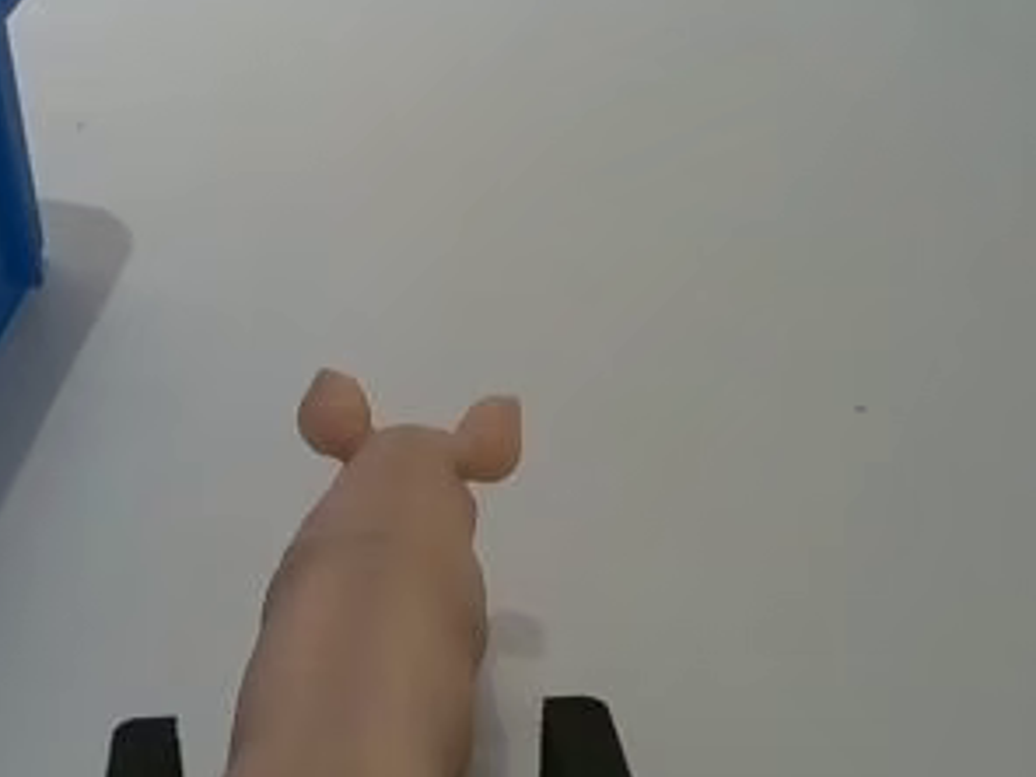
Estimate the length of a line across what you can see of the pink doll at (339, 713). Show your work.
True size ≈ 2.8 cm
Edge pixels: (241, 701), (474, 730)
Size in pixels = sqrt((474 - 241)^2 + (730 - 701)^2) = 235 px
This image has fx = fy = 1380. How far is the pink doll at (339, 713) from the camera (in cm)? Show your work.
Distance = focal length * true size / size in pixels = 1380 * 2.8 / 235 = 16.4 cm
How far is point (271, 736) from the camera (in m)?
0.160
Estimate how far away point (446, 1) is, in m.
0.372
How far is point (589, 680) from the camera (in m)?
0.214
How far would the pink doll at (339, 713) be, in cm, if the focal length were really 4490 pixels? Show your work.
Distance = focal length * true size / size in pixels = 4490 * 2.8 / 235 = 53.5 cm
